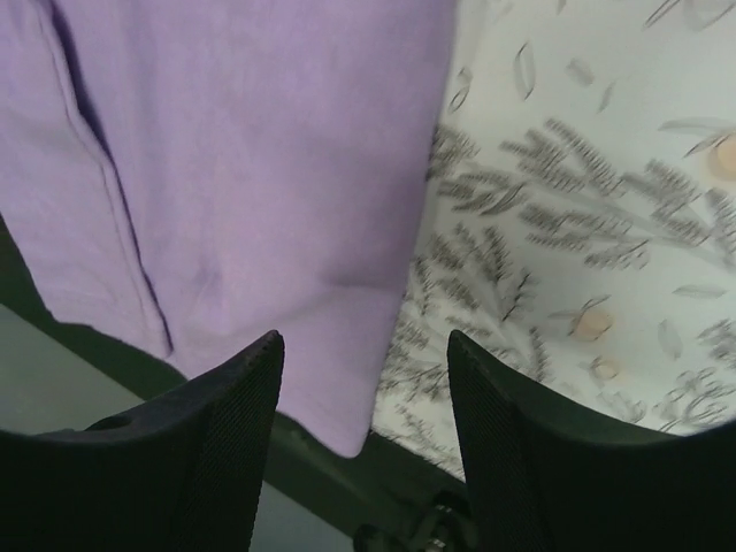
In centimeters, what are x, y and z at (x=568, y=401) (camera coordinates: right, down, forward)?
(3.9, 2.4, 8.8)

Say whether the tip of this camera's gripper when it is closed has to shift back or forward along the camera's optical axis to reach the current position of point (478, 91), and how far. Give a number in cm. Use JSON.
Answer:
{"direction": "back", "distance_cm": 2.3}

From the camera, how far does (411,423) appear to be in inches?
8.44

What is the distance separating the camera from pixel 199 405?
84mm

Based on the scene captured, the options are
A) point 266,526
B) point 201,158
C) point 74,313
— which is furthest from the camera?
point 266,526

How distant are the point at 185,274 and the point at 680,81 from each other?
220mm

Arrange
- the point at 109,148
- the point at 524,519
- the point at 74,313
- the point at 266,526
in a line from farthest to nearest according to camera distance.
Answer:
the point at 266,526, the point at 74,313, the point at 109,148, the point at 524,519

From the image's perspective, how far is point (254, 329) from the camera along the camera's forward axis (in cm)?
23.3

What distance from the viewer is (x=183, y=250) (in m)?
0.228

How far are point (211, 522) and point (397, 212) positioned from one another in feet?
0.362

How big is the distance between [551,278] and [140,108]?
0.585 ft

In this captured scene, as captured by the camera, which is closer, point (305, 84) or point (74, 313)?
point (305, 84)

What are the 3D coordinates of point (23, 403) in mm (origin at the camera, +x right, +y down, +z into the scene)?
(-401, 142, 519)

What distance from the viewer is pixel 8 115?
0.785ft

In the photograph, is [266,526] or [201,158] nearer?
[201,158]

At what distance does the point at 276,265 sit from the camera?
0.201 metres

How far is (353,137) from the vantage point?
0.152 meters

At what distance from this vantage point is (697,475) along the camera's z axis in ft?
0.131

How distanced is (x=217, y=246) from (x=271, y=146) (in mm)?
66

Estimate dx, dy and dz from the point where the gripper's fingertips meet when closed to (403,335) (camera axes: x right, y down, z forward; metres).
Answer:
(0.016, 0.003, 0.039)

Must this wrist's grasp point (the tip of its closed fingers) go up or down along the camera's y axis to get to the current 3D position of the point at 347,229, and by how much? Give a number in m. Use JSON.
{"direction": "up", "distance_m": 0.039}

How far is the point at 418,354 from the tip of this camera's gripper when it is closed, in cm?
4.7

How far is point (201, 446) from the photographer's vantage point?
7.7cm

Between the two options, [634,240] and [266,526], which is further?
[266,526]

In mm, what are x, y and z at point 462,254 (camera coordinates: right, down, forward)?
(33, -9, 156)

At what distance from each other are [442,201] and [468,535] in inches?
7.19

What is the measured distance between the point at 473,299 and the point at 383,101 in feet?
0.243
